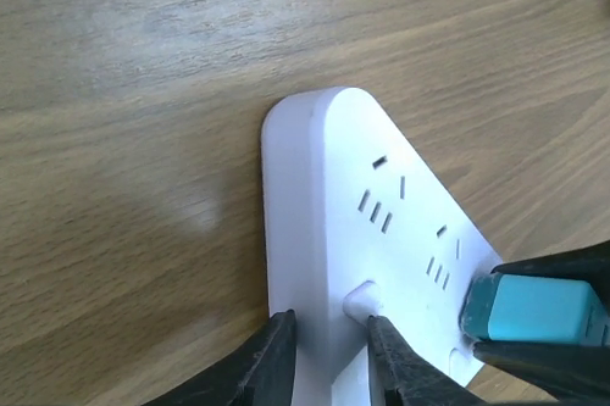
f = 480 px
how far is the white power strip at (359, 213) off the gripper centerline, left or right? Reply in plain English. The lateral offset of the white power strip from the gripper fingertips is 0.3 inches to the right.
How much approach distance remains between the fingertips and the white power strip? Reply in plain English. Moving straight along its axis, the tool tip reaches the level of the white power strip after 0.9 inches.
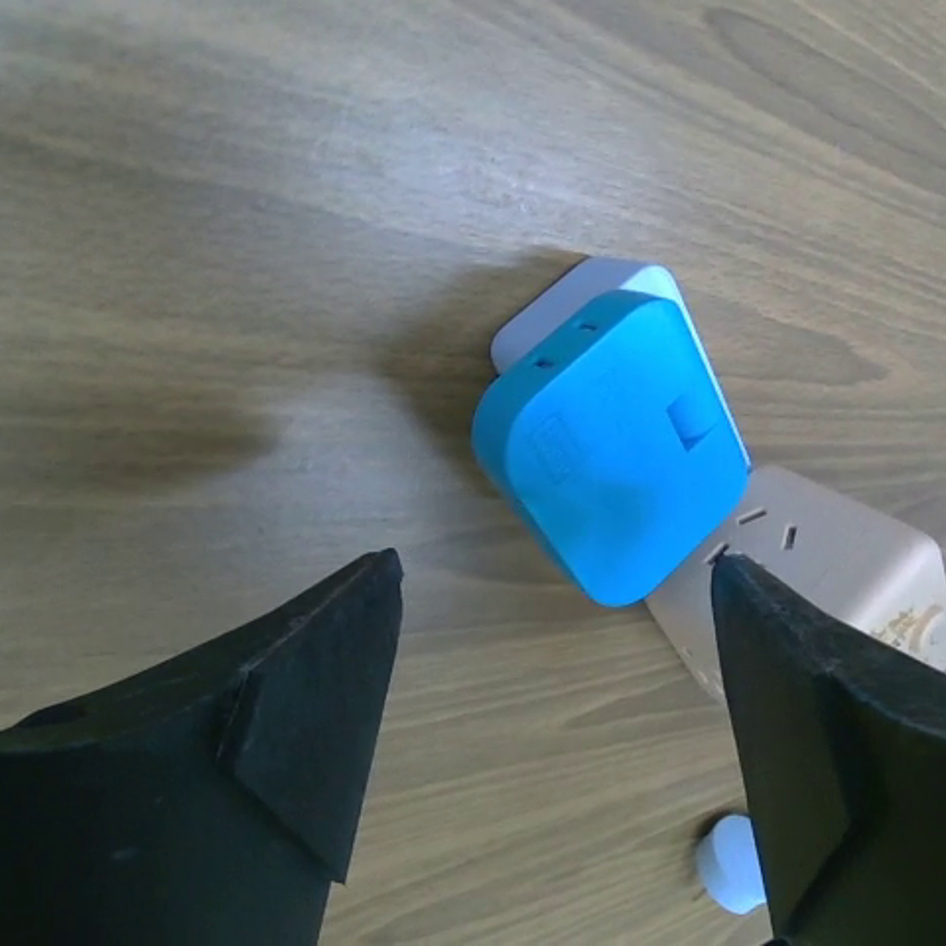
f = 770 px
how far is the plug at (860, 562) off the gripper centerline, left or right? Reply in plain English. The lateral offset of the plug at (860, 562) from the gripper fingertips is 2.8 inches to the right.
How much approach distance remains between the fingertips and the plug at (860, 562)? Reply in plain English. Moving straight along its axis, the tool tip reaches the level of the plug at (860, 562) after 0.8 inches.
